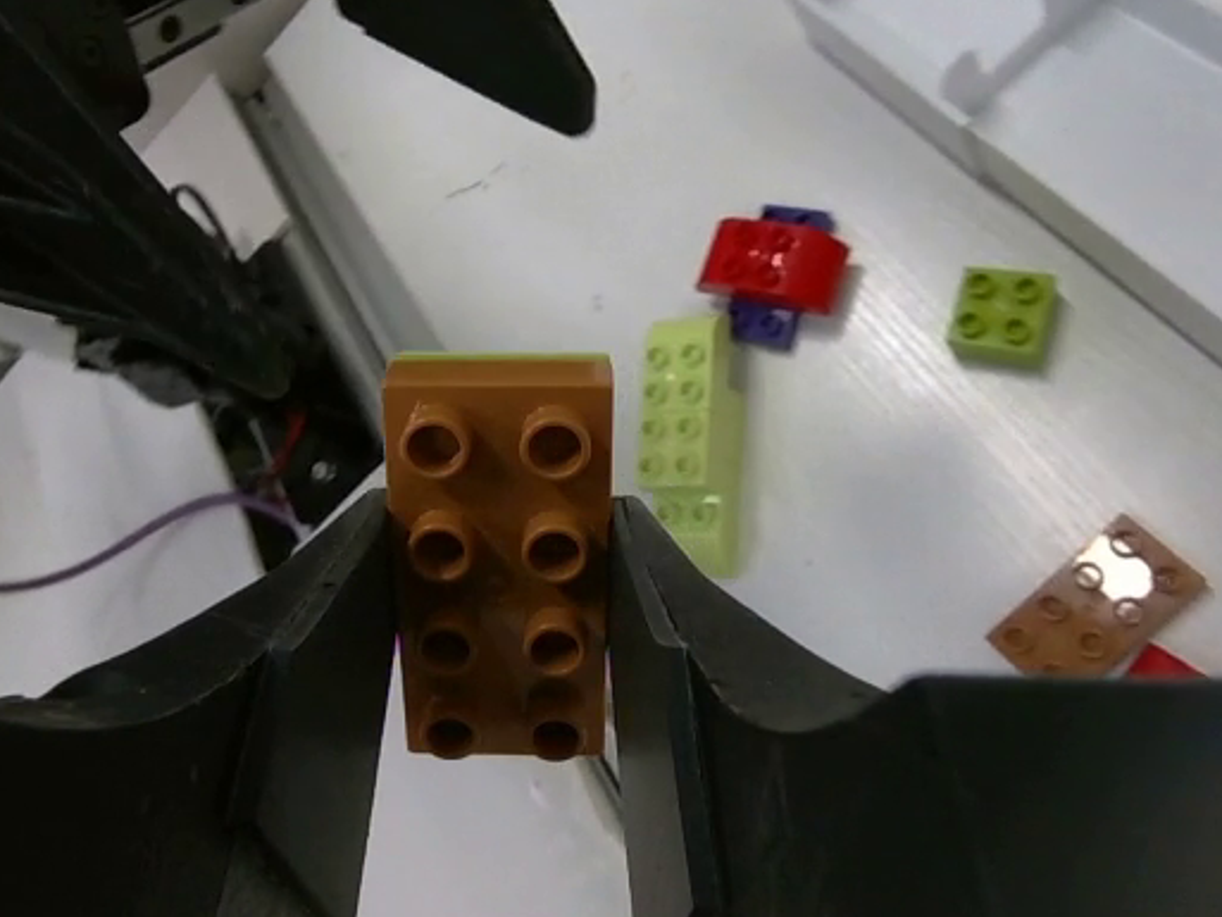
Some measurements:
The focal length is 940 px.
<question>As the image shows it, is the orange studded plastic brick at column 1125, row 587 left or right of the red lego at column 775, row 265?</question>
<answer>right</answer>
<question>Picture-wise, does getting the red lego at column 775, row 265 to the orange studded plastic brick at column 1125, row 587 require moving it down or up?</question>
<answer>down</answer>
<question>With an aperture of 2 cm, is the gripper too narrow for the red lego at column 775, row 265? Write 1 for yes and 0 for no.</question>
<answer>1</answer>
